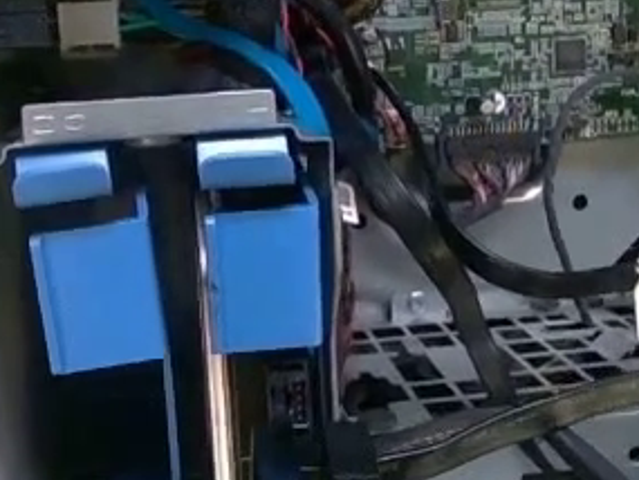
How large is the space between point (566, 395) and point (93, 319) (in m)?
0.094

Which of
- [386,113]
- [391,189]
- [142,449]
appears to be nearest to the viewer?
[391,189]

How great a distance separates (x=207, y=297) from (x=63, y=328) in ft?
0.086

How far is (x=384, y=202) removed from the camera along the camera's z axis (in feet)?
0.656

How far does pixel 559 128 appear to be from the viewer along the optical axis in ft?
1.002

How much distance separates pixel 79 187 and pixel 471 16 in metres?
0.184

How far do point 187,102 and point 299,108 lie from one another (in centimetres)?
5.1

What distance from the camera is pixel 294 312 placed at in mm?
163

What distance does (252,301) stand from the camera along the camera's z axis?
6.35 inches

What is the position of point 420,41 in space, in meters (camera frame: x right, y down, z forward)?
(0.033, -0.066, 0.293)

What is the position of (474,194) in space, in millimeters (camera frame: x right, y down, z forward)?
(51, -16, 300)

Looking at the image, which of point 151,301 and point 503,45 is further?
point 503,45

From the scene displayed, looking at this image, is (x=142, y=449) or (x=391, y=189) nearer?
(x=391, y=189)

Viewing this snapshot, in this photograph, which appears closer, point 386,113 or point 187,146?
point 187,146

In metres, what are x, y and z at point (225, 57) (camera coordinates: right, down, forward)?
(-0.022, -0.043, 0.205)

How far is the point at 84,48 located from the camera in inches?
7.85

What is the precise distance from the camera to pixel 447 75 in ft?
0.975

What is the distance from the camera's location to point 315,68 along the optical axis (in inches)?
8.49

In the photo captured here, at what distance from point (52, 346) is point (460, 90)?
0.185 metres

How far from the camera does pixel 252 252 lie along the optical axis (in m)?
0.159

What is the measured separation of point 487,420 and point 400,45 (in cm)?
14.7

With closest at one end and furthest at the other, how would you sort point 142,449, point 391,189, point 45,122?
1. point 45,122
2. point 391,189
3. point 142,449

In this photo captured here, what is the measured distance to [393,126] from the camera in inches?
11.40
